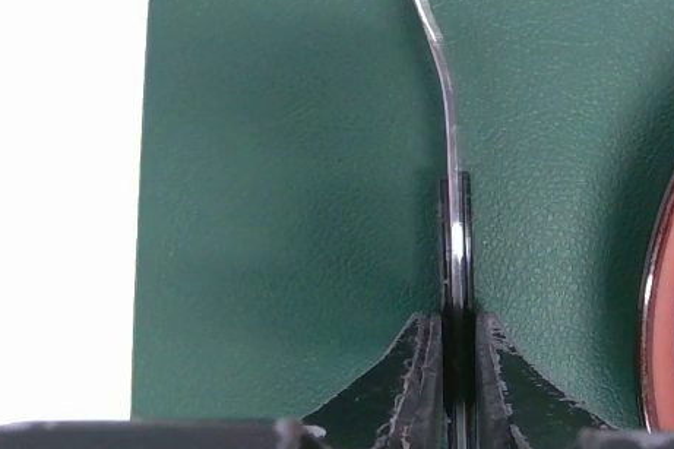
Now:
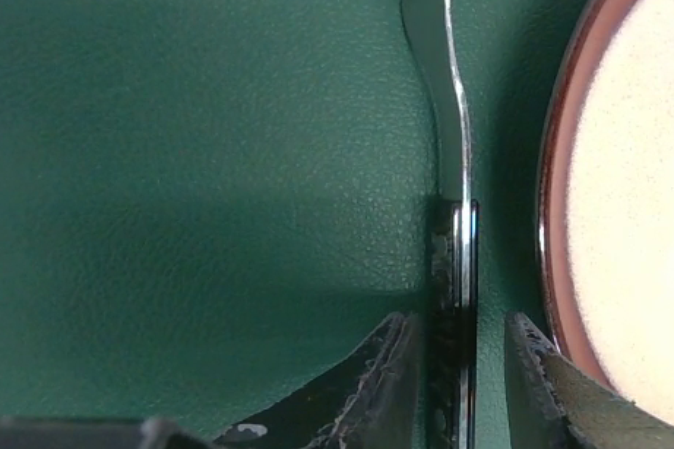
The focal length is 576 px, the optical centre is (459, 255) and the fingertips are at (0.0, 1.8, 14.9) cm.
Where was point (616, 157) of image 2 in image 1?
out of view
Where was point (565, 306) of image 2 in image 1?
[663, 380]
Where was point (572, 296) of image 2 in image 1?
out of view
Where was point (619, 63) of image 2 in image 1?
out of view
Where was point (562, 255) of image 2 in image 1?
[669, 328]
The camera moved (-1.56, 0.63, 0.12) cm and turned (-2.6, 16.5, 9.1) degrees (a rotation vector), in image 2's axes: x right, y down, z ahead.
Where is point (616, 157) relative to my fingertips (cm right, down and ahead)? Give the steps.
In image 1: out of view, so can't triangulate
Depth ≈ 16.3 cm
Right of the camera = (x - centre x) · depth / focal length = (616 - 459) · 16.3 / 576 = 4.4 cm
Down from the camera = (y - centre y) · depth / focal length = (157 - 255) · 16.3 / 576 = -2.8 cm
Offset = (right, down, depth) - fingertips = (4.4, -2.8, 16.3) - (0.0, 1.8, 14.9) = (4.4, -4.6, 1.4) cm
Would closing now pinch that exact spot? no
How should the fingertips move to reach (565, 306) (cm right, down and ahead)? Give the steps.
In image 1: (663, 380)
Lens distortion: small
With the camera's turn undone = (663, 380) rotated by (2.6, -16.5, -9.1) degrees = (503, 327)
Parallax in x = 503 - 565 = -62 px
Pixels from centre = 503 - 459 = 44 px
Depth = (focal length · move right - pixels from centre · move ahead) / parallax = (576 · (-1.56) - 44 · 0.12) / (-62) = (-898.56 - 5.28) / (-62) = -903.84 / (-62) = 14.6 cm
Right of the camera = (x - centre x) · depth / focal length = (565 - 459) · 14.6 / 576 = 2.7 cm
Down from the camera = (y - centre y) · depth / focal length = (306 - 255) · 14.6 / 576 = 1.3 cm
Offset = (right, down, depth) - fingertips = (2.7, 1.3, 14.6) - (0.0, 1.8, 14.9) = (2.7, -0.5, -0.3) cm
Would closing now pinch that exact spot? maybe
